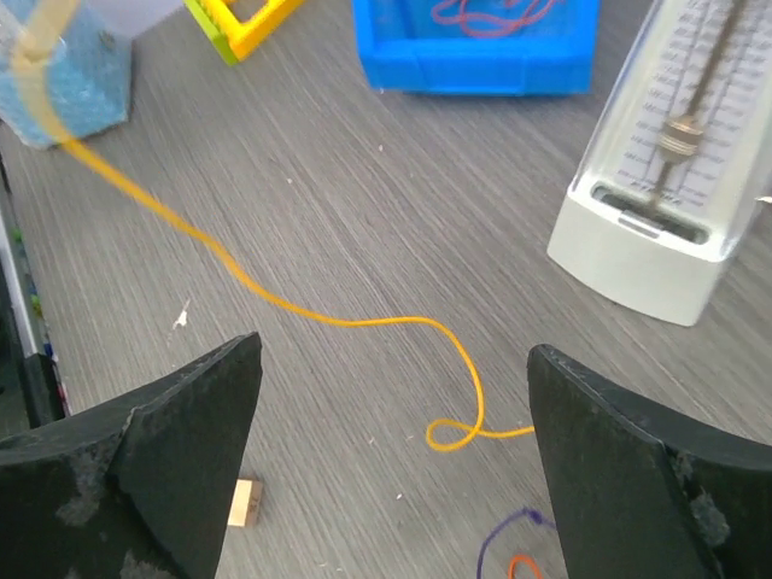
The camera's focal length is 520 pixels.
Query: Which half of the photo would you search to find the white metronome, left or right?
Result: Right.
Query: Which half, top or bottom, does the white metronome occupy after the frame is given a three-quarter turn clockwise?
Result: Top.
